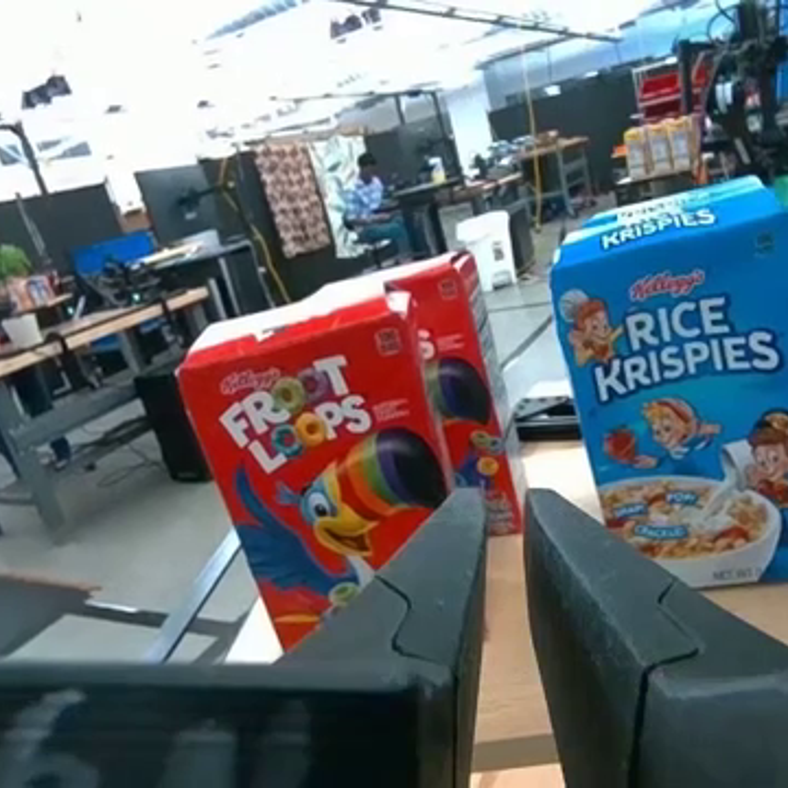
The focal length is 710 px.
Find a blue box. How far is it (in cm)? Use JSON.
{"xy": [694, 375], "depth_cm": 21.9}
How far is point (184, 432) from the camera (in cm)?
323.1
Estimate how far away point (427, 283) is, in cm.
27.9
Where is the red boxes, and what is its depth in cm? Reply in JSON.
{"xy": [366, 447], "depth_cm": 22.1}
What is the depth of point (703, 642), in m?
0.061
